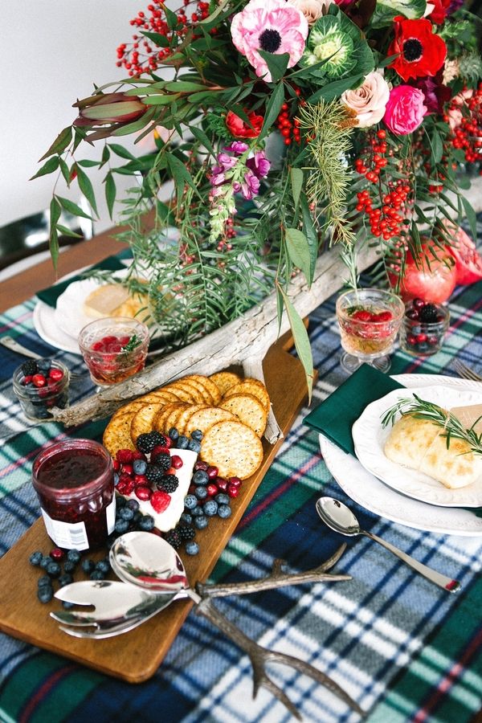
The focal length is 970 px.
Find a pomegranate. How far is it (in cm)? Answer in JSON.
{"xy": [428, 275], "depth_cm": 129.7}
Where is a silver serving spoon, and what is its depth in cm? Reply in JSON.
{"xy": [353, 528], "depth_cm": 98.2}
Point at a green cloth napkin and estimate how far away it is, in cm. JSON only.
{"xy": [349, 405], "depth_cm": 110.0}
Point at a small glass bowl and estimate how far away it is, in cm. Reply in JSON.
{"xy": [368, 327], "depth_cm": 116.0}
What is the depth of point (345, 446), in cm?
104.5
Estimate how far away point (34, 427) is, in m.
1.147
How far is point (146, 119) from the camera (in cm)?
99.4
